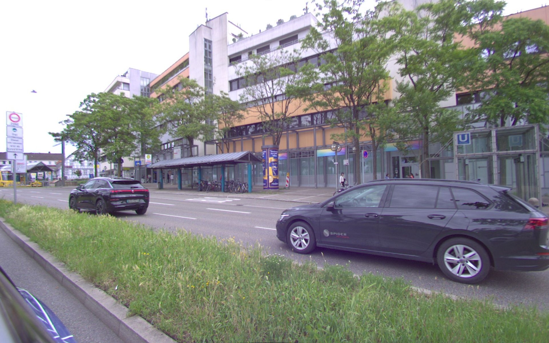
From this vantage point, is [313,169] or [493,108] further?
[313,169]

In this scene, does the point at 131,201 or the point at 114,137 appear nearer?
the point at 131,201

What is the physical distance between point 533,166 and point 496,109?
9.56ft

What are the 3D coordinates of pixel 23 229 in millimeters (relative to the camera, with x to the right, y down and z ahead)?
(-6056, 1415, 6996)

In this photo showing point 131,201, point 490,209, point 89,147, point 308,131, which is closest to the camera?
point 490,209

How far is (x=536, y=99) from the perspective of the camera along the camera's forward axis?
1252 centimetres

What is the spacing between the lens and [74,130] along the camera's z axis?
1424 inches

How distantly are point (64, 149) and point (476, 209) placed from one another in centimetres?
5561

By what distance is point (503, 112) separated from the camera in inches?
563

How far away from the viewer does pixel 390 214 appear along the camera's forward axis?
4.61 meters

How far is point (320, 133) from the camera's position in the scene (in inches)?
1263

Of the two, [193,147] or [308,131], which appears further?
[193,147]

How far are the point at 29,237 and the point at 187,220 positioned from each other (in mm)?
4970

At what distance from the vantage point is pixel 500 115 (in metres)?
14.5

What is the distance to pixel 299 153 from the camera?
33735 millimetres

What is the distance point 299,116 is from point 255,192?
12.1 metres

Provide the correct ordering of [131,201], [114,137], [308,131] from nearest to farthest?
[131,201] → [308,131] → [114,137]

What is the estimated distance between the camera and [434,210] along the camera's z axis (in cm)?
425

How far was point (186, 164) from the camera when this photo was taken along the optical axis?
28.0m

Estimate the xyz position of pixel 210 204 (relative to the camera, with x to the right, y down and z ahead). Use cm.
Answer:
(-395, 215, 1869)

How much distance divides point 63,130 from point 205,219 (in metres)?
34.3

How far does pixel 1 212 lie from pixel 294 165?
88.7ft

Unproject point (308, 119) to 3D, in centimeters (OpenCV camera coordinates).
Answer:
(482, -625, 3589)
